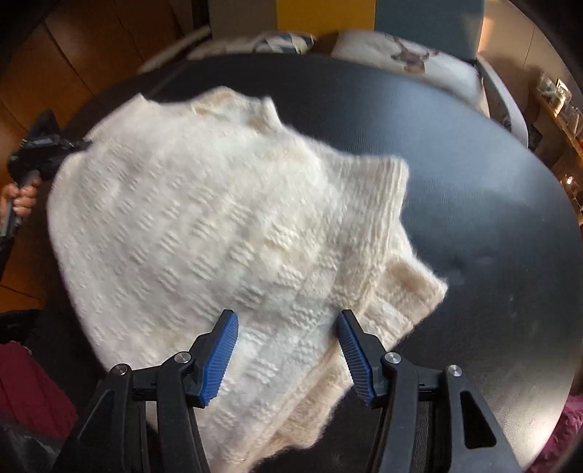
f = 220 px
Prompt: Find the round black leather table. Give the pixel, then the depth in inches.
Response: (474, 189), 7 inches

Prompt: Can you tell how far the cream knitted sweater seen at (219, 226) is from the camera? Roughly is fine.
Response: around 6 inches

Prompt: Along the viewing direction, how far away is the spot at pixel (449, 256)? Roughly is fine.
Response: around 6 inches

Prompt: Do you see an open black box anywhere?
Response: no

Prompt: How far are the spot at pixel (171, 118) and the spot at pixel (301, 272) from each other? Roughly is fine.
Response: around 9 inches

